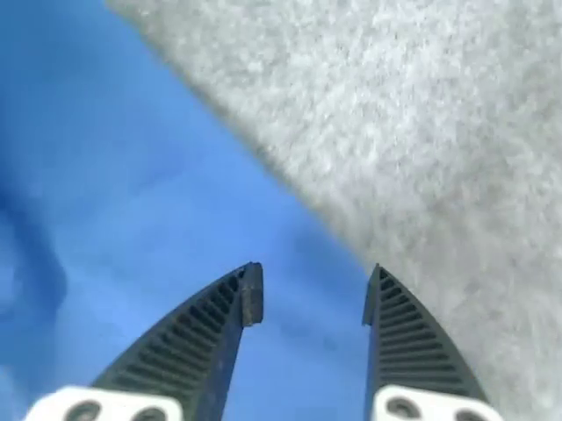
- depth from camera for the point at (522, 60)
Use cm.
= 15.1
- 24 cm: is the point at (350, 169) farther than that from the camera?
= no
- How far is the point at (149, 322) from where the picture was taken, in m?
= 0.164
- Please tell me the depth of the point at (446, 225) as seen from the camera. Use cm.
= 16.8
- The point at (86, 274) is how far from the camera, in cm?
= 15.7
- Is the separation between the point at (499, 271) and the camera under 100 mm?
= no
